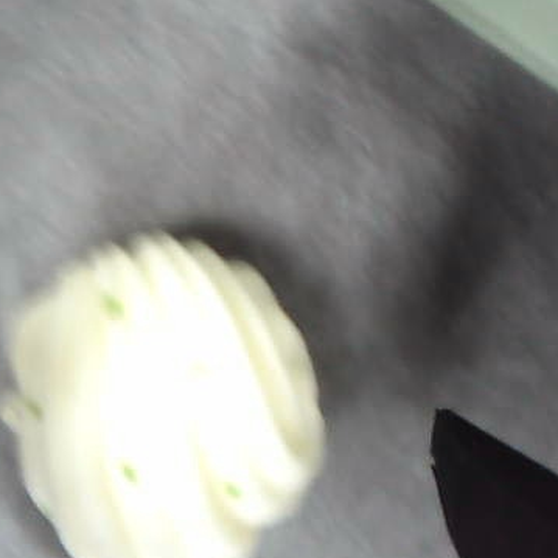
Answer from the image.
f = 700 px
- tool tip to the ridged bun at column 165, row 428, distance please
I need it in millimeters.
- 15 mm
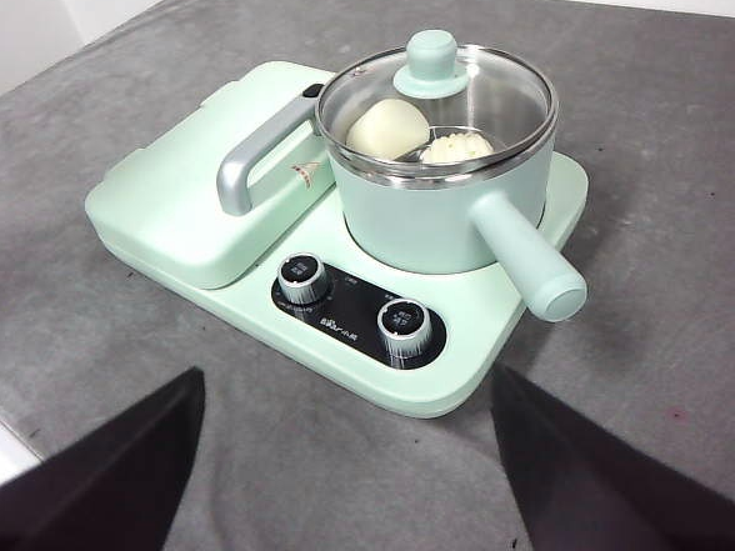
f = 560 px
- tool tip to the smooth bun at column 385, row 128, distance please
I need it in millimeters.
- 307 mm
